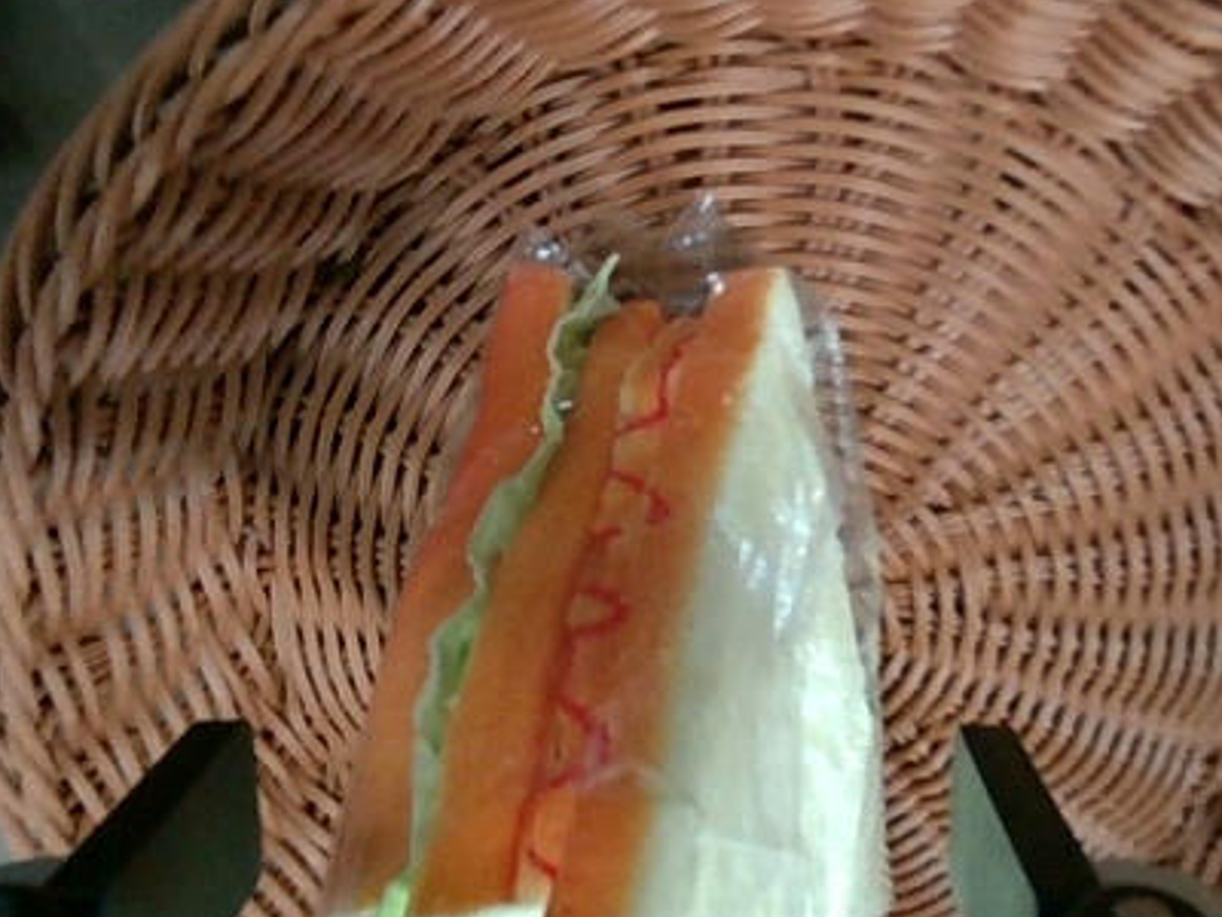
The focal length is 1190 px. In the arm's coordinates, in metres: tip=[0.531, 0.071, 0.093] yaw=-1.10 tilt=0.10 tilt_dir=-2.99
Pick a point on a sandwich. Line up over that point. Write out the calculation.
Sandwich: at (615, 793)
Going straight down, the gripper lands at: (614, 743)
Error right in the picture: about 0.003 m
Error up in the picture: about 0.012 m (measured parallel to the ground, though from here the point appears below the landing spot)
Picture right, in the arm's axes = (cos(yaw), sin(yaw)) = (cos(-1.10), sin(-1.10)) = (0.454, -0.891)
Picture up, in the arm's axes = (-sin(yaw), cos(yaw)) = (0.891, 0.454)
Move = error right * picture right + error up * picture up = 0.003 * (0.454, -0.891) + 0.012 * (0.891, 0.454) = (0.012, 0.003) m
Goal = tip + move = (0.531, 0.071) + (0.012, 0.003) = (0.543, 0.074) m
Length of the move = sqrt(0.012^2 + 0.003^2) = 0.012 m
Already lined up (within 0.02 m)? 0.012 < 0.02, so yes
